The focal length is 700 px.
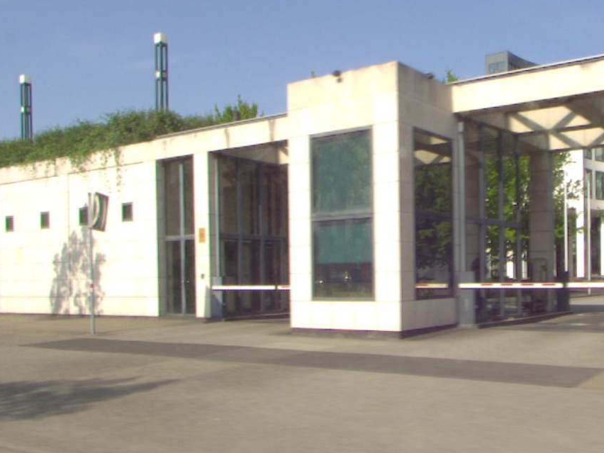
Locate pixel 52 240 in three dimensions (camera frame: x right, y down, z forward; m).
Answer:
(-8.94, 0.58, 27.23)

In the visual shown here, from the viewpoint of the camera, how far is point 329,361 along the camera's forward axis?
11648 mm

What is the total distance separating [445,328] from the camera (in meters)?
15.5

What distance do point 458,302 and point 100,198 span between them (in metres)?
11.8

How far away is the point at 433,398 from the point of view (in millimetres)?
8146

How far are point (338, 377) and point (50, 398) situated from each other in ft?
12.4

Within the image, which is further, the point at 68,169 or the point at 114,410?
the point at 68,169

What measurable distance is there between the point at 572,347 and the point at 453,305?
4.23m

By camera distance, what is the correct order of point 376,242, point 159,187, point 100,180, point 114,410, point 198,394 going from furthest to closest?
point 100,180
point 159,187
point 376,242
point 198,394
point 114,410

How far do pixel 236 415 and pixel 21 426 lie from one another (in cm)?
227

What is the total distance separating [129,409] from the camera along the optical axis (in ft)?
28.2

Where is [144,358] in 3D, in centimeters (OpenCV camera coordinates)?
(-279, 232, 1310)

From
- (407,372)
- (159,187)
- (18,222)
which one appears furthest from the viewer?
(18,222)

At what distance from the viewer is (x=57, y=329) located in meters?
20.5

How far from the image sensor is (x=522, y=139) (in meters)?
19.3

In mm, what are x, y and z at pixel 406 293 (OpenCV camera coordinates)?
(2213, 1354, 14443)

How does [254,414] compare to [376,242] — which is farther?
[376,242]

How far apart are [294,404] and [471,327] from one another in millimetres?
8528

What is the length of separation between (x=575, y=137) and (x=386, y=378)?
1348cm

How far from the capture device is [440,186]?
3794 cm

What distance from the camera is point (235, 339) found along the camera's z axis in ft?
51.8

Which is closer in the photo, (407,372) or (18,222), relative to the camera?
(407,372)

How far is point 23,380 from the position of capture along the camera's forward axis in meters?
11.2
